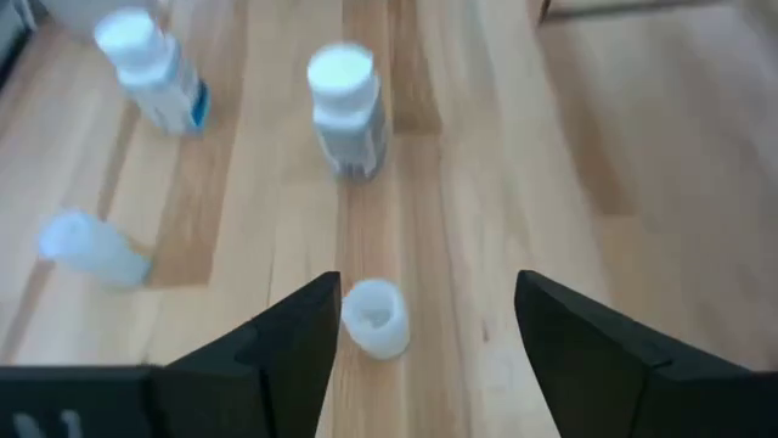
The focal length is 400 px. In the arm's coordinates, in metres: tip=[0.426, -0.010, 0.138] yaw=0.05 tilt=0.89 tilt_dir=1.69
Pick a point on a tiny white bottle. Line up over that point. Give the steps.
Tiny white bottle: pixel (375, 319)
Spot straight below the gripper: (431, 377)
Offset right in the picture: about -0.026 m
Offset up in the picture: about 0.018 m
Picture right, in the arm's axes = (cos(yaw), sin(yaw)) = (cos(0.05), sin(0.05)) = (0.999, 0.050)
Picture up, in the arm's axes = (-sin(yaw), cos(yaw)) = (-0.050, 0.999)
Move = offset right * picture right + offset up * picture up = -0.026 * (0.999, 0.050) + 0.018 * (-0.050, 0.999) = (-0.027, 0.017) m
Target = tip + move = (0.426, -0.010) + (-0.027, 0.017) = (0.399, 0.007) m
Length of the move = sqrt((-0.027)^2 + 0.017^2) = 0.032 m
Lined up to begin with (within 0.02 m)? 0.032 >= 0.02, so no
